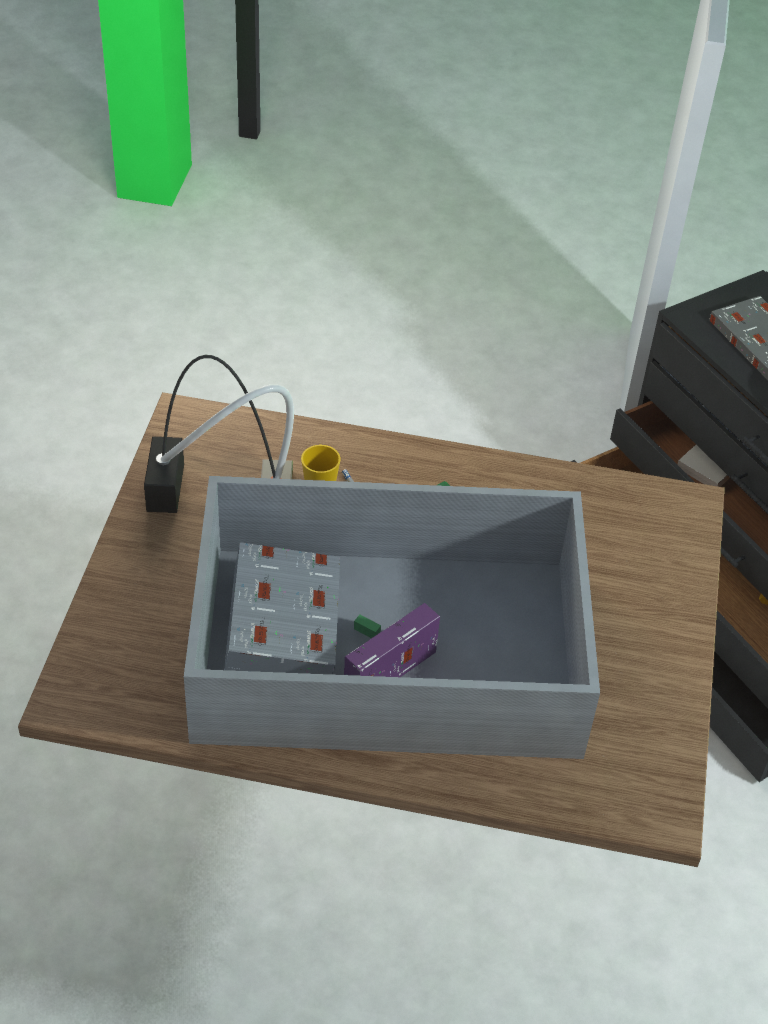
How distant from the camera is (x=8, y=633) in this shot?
11.126ft

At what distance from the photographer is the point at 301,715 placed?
2.30m

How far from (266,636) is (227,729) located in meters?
0.16

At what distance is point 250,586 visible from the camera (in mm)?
2462

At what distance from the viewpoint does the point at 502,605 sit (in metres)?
2.56

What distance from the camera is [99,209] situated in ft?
14.52

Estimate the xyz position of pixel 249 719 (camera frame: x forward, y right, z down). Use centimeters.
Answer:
(230.6, -19.9, 30.8)

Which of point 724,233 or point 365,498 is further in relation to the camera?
point 724,233

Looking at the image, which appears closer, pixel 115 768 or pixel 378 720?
pixel 378 720

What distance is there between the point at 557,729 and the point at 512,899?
0.82 metres

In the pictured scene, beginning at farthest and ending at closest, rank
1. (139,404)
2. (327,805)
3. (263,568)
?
1. (139,404)
2. (327,805)
3. (263,568)

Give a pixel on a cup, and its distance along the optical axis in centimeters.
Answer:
[320, 463], 270.3 centimeters

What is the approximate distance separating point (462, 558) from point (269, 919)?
2.791 ft

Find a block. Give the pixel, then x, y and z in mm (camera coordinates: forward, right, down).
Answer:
[367,626], at (2493, -26, 184)

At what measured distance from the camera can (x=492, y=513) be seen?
8.321ft

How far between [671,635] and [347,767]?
23.25 inches

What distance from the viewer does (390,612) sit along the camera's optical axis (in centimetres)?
254.2

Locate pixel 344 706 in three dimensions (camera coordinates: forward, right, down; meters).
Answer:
(2.279, -0.058, 0.285)

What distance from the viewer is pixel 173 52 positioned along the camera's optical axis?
13.756 ft
